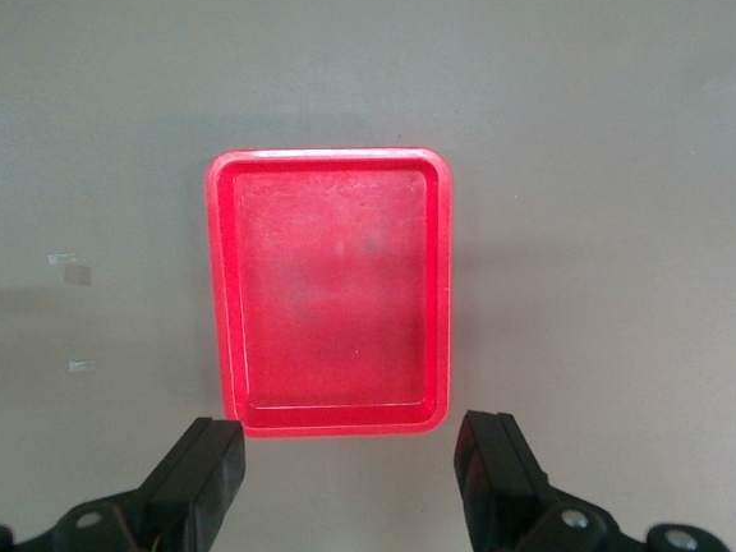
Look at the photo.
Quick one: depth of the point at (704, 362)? That's 60.2 centimeters.
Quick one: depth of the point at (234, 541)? That's 65.0 centimeters.
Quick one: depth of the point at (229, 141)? That's 55.2 centimeters.
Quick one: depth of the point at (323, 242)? That's 57.2 centimeters.
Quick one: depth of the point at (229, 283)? That's 56.3 centimeters.
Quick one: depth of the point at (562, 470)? That's 63.2 centimeters.
